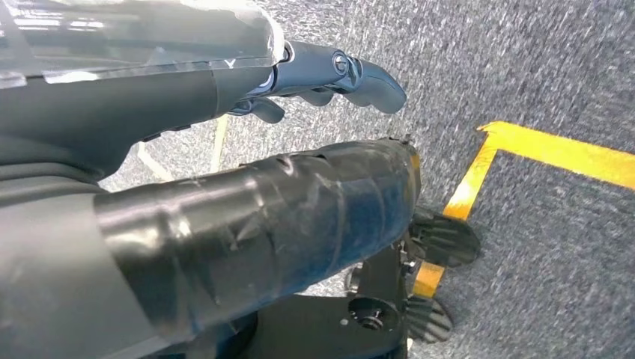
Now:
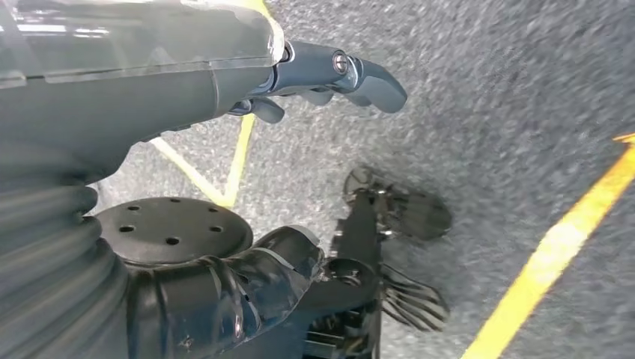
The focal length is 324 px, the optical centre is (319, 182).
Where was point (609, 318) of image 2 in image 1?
out of view
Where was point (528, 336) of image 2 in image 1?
out of view
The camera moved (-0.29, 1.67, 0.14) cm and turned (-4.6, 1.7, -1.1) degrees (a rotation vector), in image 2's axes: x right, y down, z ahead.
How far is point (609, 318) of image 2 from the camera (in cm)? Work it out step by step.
In image 1: out of view, so can't triangulate
Estimated depth: about 21.2 cm
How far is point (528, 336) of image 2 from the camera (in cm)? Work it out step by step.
In image 1: out of view, so can't triangulate
Estimated depth: about 24.8 cm
